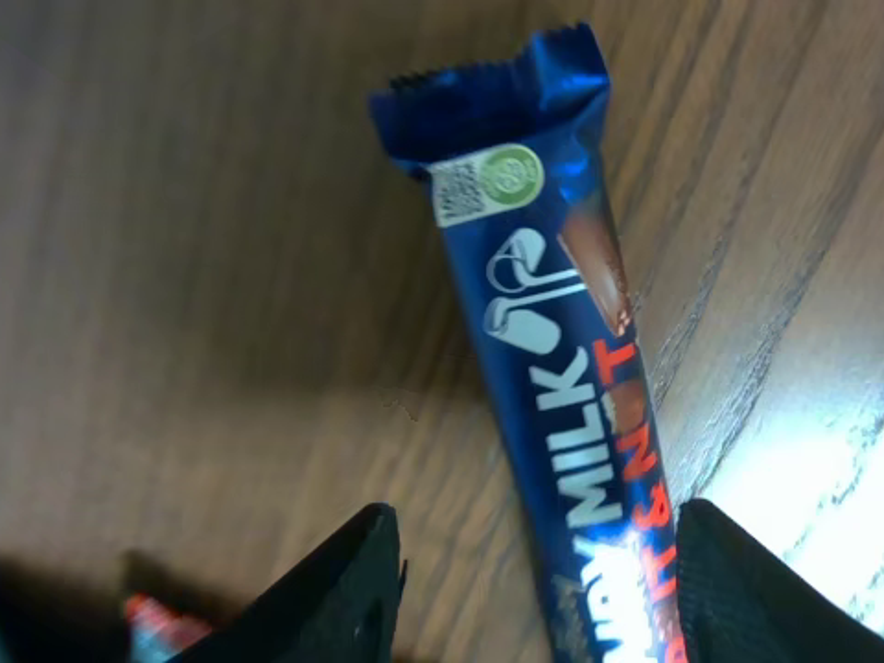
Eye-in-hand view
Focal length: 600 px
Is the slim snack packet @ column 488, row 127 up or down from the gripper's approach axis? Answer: Up.
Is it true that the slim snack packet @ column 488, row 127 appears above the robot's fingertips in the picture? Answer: Yes.
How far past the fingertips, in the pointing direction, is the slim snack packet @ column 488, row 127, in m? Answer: 0.031 meters.
